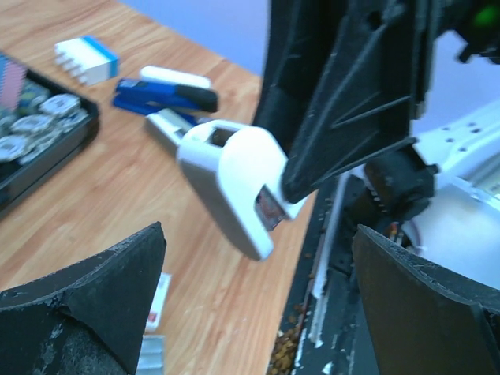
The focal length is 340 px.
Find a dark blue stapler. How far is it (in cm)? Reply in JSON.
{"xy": [143, 98], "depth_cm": 48.3}
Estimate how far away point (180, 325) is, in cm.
34.0
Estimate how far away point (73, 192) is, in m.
0.385
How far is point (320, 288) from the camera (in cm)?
43.2
